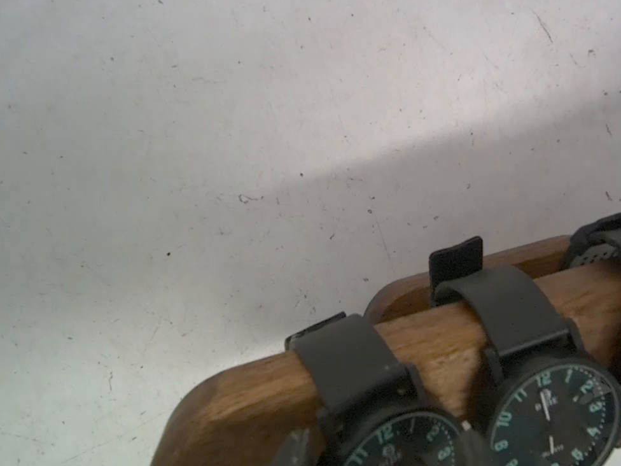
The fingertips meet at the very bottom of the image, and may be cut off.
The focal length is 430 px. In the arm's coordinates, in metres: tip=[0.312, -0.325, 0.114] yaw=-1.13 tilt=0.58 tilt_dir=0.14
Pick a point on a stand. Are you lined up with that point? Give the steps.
Stand: pixel (248, 406)
Going straight down, the gripper lands at: (372, 449)
Error right in the image ≈ -0.028 m
Error up in the image ≈ 0.009 m
Image right, in the arm's axes = (cos(yaw), sin(yaw)) = (cos(-1.13), sin(-1.13)) = (0.427, -0.904)
Image up, in the arm's axes = (-sin(yaw), cos(yaw)) = (0.904, 0.427)
Move = error right * image right + error up * image up = -0.028 * (0.427, -0.904) + 0.009 * (0.904, 0.427) = (-0.004, 0.029) m
Target = tip + move = (0.312, -0.325) + (-0.004, 0.029) = (0.308, -0.296) m
Length of the move = sqrt((-0.004)^2 + 0.029^2) = 0.029 m
Lined up (within 0.02 m)? 0.029 >= 0.02, so no
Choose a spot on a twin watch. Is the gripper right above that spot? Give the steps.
Twin watch: pixel (552, 432)
Going straight down, the gripper lands at: (372, 449)
Error right in the image ≈ 0.043 m
Error up in the image ≈ 0.001 m
Image right, in the arm's axes = (cos(yaw), sin(yaw)) = (cos(-1.13), sin(-1.13)) = (0.427, -0.904)
Image up, in the arm's axes = (-sin(yaw), cos(yaw)) = (0.904, 0.427)
Move = error right * image right + error up * image up = 0.043 * (0.427, -0.904) + 0.001 * (0.904, 0.427) = (0.019, -0.038) m
Target = tip + move = (0.312, -0.325) + (0.019, -0.038) = (0.331, -0.363) m
Length of the move = sqrt(0.019^2 + (-0.038)^2) = 0.042 m
Lined up (within 0.02 m)? 0.042 >= 0.02, so no
